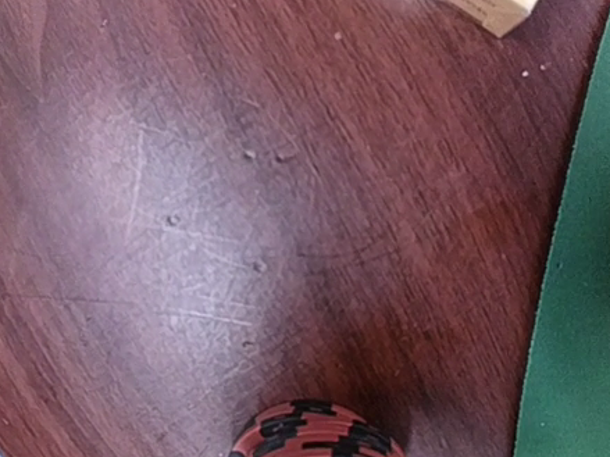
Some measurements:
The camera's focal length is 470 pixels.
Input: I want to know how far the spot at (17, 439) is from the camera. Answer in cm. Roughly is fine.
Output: The spot at (17, 439) has a depth from the camera of 12 cm.
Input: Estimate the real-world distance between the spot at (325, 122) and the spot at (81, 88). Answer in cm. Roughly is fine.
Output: The actual distance between the spot at (325, 122) and the spot at (81, 88) is close to 6 cm.
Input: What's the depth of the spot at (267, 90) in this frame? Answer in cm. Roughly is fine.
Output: The spot at (267, 90) lies at roughly 10 cm from the camera.
